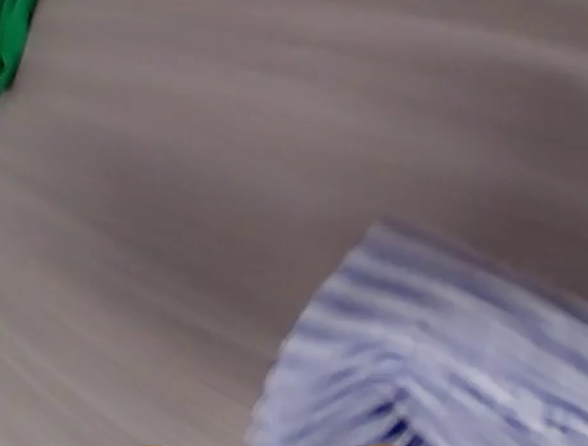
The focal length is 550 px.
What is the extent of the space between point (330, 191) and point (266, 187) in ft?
0.115

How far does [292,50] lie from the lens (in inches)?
10.33

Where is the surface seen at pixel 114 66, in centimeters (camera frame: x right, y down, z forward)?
(-11.5, -9.9, 32.4)

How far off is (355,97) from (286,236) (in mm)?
74

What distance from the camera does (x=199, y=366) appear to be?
0.947 ft

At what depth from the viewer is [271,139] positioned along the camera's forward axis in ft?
0.879

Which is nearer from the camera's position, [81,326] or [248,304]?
[248,304]

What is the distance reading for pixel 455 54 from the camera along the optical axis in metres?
0.224

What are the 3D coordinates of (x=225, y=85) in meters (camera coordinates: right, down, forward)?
(-0.036, -0.073, 0.281)

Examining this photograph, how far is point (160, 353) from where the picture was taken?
0.992 ft

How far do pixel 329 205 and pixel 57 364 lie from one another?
23.5 cm

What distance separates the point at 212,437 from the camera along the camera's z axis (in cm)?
28.5

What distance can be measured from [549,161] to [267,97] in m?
0.141

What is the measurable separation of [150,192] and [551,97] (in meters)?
0.219

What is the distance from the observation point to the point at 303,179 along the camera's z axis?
0.259 metres

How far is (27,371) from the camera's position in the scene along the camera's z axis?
37.0cm

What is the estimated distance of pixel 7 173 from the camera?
0.383 m

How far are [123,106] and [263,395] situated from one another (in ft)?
0.621

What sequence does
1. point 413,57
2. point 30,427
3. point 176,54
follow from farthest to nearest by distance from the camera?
point 30,427 → point 176,54 → point 413,57

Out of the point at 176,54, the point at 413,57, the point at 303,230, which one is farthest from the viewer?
the point at 176,54

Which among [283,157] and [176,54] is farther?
[176,54]

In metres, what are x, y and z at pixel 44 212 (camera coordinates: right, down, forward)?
(-0.176, -0.007, 0.356)

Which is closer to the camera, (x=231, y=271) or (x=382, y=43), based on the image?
(x=382, y=43)
